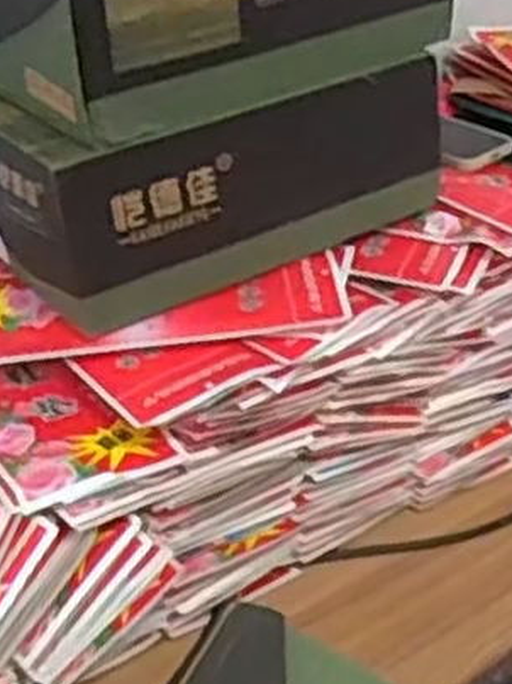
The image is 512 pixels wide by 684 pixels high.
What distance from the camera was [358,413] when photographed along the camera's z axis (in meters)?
0.889

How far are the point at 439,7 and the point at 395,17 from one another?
2.09 inches

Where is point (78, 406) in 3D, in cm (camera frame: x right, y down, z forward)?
(-12.1, 4.5, 82.2)

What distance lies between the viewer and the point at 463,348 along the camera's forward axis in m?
0.938

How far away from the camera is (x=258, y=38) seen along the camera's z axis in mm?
786

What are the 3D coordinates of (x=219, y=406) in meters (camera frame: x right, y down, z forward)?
(-0.024, 0.044, 0.800)

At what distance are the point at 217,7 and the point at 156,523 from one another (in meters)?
0.345

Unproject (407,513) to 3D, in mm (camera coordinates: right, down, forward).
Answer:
(127, 143, 968)

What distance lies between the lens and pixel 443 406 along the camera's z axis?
0.961 metres

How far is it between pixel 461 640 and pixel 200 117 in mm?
418

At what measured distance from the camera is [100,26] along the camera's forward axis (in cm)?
72.0

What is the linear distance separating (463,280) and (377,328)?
0.093 meters

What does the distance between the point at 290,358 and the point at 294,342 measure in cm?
1.4

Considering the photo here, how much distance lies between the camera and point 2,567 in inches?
29.53

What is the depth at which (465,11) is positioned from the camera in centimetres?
118.8

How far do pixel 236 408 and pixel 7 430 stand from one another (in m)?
0.152

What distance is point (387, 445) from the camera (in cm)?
93.1

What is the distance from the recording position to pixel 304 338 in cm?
82.8
